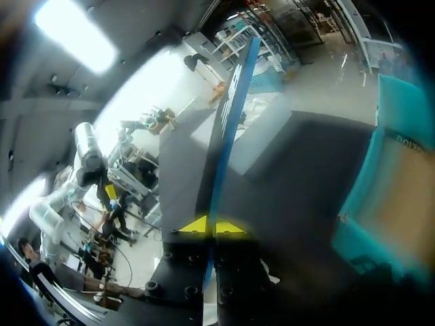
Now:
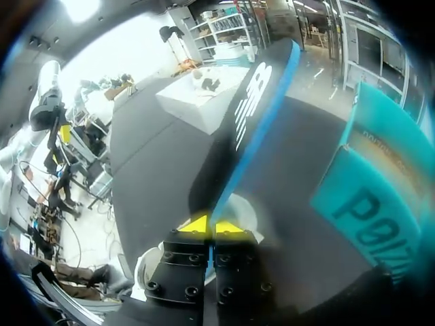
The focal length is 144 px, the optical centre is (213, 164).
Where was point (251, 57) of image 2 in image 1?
[278, 66]
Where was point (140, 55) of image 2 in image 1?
[173, 88]
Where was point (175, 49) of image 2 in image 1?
[205, 75]
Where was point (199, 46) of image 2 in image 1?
[227, 67]
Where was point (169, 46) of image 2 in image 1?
[199, 74]
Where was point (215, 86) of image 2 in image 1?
[243, 119]
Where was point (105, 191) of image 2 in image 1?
[160, 220]
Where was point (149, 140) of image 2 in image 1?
[191, 182]
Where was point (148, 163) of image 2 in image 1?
[191, 205]
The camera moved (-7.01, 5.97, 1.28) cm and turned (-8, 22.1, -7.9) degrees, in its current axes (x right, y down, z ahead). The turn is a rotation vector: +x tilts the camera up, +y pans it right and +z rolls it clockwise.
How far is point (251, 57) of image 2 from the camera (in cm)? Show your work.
In image 1: (278, 66)
Lens distortion: too large to triangulate
Depth ≈ 249.0 cm
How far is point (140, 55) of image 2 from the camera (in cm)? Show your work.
In image 1: (173, 88)
Lens distortion: too large to triangulate
Depth ≈ 290.2 cm
